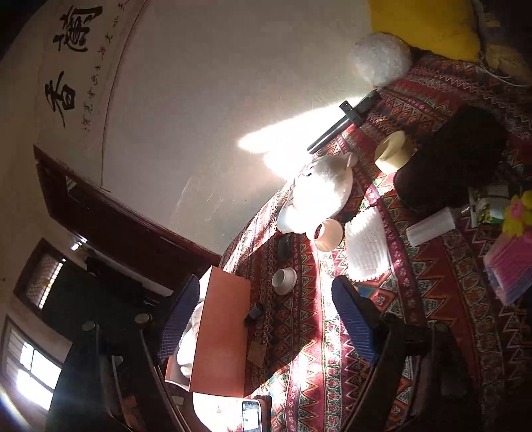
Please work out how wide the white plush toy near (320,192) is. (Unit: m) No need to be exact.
0.10
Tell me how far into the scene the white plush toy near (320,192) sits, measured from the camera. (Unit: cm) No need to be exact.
32
